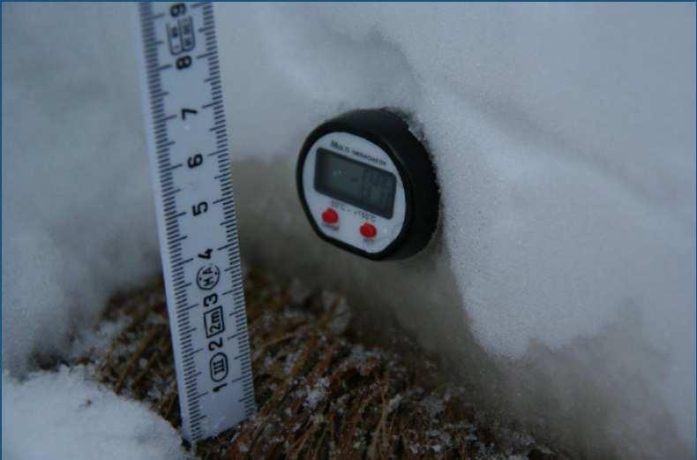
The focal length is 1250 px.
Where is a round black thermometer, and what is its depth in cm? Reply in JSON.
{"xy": [369, 184], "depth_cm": 28.0}
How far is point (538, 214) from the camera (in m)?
0.259
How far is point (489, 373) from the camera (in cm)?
28.1
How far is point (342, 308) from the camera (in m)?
0.317
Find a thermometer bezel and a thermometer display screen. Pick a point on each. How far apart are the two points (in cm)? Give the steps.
Thermometer bezel: pixel (407, 170), depth ≈ 27.0 cm
Thermometer display screen: pixel (355, 183), depth ≈ 28.3 cm
Offset in the image plane ≈ 1.1 cm
Depth offset = 28.3 - 27.0 = 1.3 cm
Straight-line distance = √(offset in the image plane² + depth offset²) = √(1.1² + 1.3²) = 1.7 cm
